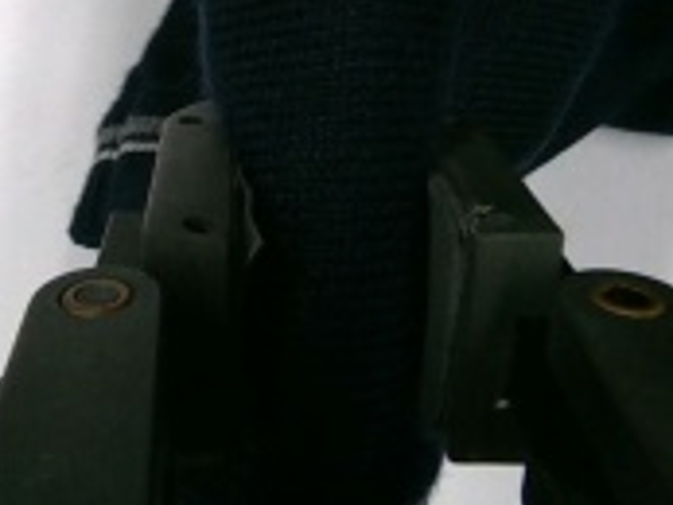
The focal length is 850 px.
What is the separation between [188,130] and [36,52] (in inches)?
5.79

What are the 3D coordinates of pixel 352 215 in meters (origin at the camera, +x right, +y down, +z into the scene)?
(0.002, -0.004, 0.095)

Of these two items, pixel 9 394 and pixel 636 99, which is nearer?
pixel 9 394

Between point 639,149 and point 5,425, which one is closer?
point 5,425

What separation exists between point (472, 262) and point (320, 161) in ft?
0.07

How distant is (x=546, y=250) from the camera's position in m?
0.08

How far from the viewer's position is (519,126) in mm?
133

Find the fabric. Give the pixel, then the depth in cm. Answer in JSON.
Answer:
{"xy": [348, 56], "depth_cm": 9.3}

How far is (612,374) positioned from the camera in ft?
0.23

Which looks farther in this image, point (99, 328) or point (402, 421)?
point (402, 421)

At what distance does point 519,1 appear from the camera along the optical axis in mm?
124

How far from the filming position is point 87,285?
0.253ft

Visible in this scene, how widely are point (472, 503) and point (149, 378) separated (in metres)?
0.19

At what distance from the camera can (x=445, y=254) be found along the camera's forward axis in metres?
0.09

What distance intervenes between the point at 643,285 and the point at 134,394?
1.87 inches

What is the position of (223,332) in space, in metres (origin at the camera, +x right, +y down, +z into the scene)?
(-0.011, 0.008, 0.085)

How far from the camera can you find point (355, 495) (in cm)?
10.4

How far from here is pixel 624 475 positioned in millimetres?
65
